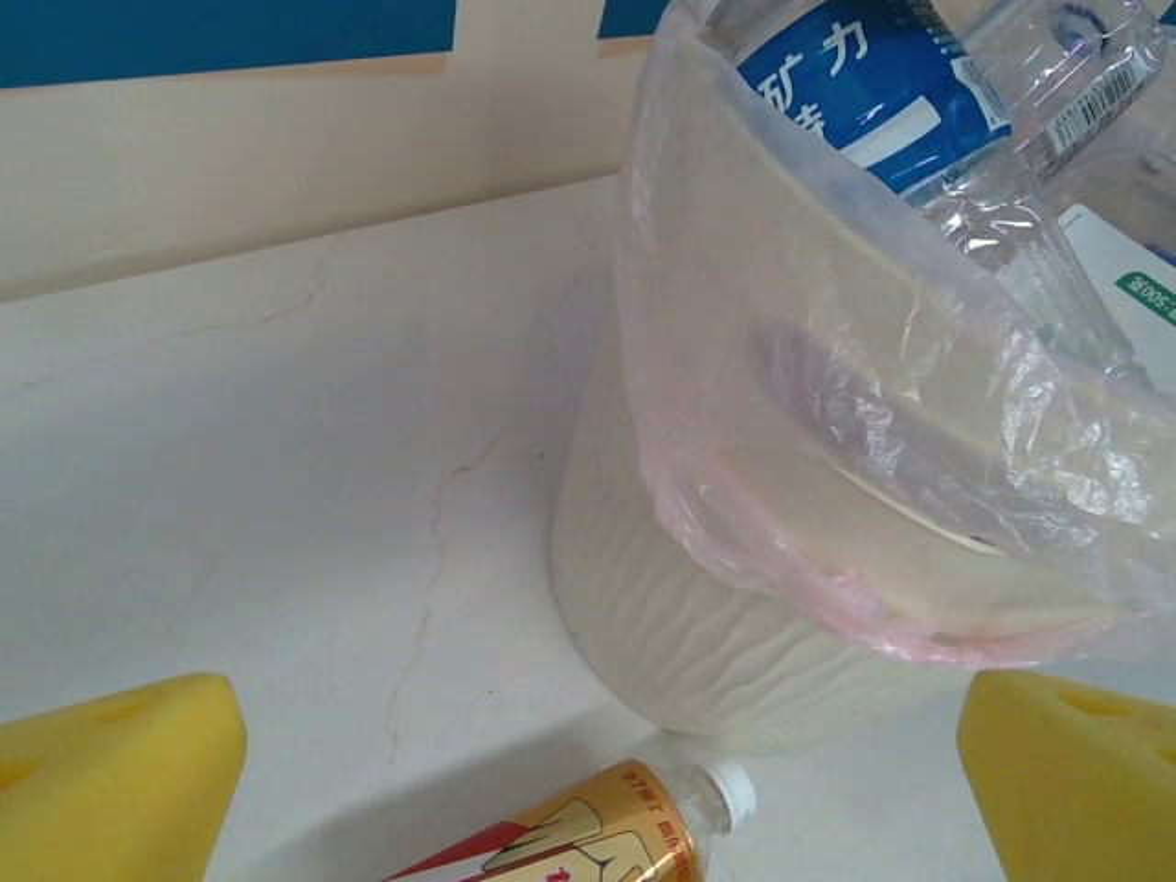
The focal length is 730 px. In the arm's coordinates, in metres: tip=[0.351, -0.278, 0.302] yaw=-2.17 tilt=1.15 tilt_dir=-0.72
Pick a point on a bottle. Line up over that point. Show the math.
Bottle: at (634, 822)
Where the gripper would land: below the picture
Offset right in the picture ≈ 0.070 m
Offset up in the picture ≈ 0.034 m
Picture right, in the arm's axes = (cos(yaw), sin(yaw)) = (cos(-2.17), sin(-2.17)) = (-0.564, -0.826)
Picture up, in the arm's axes = (-sin(yaw), cos(yaw)) = (0.826, -0.564)
Move = offset right × picture right + offset up × picture up = 0.070 × (-0.564, -0.826) + 0.034 × (0.826, -0.564) = (-0.011, -0.077) m
Goal = tip + move = (0.351, -0.278) + (-0.011, -0.077) = (0.340, -0.355) m
Length of the move = √((-0.011)² + (-0.077)²) = 0.078 m
Lined up before moving (within 0.02 m)? 0.078 ≥ 0.02, so no
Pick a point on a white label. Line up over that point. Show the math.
White label: at (1132, 280)
Where the gripper would land: below the picture
Offset right in the picture ≈ 0.168 m
Offset up in the picture ≈ 0.140 m
Picture right, in the arm's axes = (cos(yaw), sin(yaw)) = (cos(-2.17), sin(-2.17)) = (-0.564, -0.826)
Picture up, in the arm's axes = (-sin(yaw), cos(yaw)) = (0.826, -0.564)
Move = offset right × picture right + offset up × picture up = 0.168 × (-0.564, -0.826) + 0.140 × (0.826, -0.564) = (0.021, -0.218) m
Goal = tip + move = (0.351, -0.278) + (0.021, -0.218) = (0.372, -0.496) m
Length of the move = √(0.021² + (-0.218)²) = 0.219 m
Lined up before moving (within 0.02 m)? 0.219 ≥ 0.02, so no
